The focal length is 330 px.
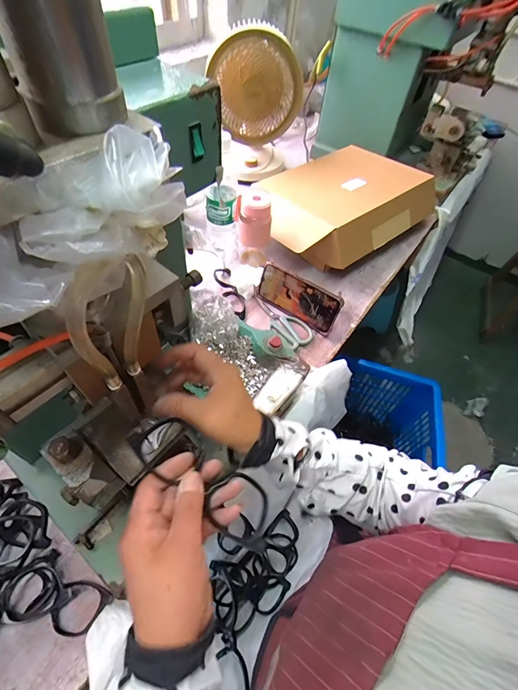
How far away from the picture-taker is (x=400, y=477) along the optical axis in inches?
13.65

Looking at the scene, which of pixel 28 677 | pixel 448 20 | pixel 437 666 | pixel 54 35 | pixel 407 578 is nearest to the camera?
pixel 54 35

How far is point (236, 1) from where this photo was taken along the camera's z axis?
101.9 cm

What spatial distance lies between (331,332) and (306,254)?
8.17 inches

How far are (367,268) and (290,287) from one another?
241mm

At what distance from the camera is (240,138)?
3.055 ft

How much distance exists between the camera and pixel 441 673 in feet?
0.63

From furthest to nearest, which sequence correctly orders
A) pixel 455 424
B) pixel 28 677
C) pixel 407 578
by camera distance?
pixel 455 424, pixel 28 677, pixel 407 578

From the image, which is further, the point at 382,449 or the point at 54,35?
the point at 382,449

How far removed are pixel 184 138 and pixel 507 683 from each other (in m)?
0.41

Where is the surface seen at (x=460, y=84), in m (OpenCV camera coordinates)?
(0.535, -0.692, 0.891)

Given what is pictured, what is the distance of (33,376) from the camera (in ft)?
0.66

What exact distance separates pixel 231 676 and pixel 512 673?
0.35m

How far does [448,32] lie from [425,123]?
0.21m

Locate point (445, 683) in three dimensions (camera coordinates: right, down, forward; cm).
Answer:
(10.5, 19.1, 18.9)

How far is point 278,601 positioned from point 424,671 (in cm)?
30.4

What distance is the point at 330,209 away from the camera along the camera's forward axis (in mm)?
1121

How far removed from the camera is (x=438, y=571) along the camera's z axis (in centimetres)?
23.2

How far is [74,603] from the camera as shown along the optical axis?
375mm

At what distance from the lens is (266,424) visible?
327 mm

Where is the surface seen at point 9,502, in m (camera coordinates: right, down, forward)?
(-0.316, 0.199, 0.423)

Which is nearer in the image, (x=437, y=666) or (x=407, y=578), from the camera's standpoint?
(x=437, y=666)

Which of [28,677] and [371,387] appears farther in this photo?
[371,387]
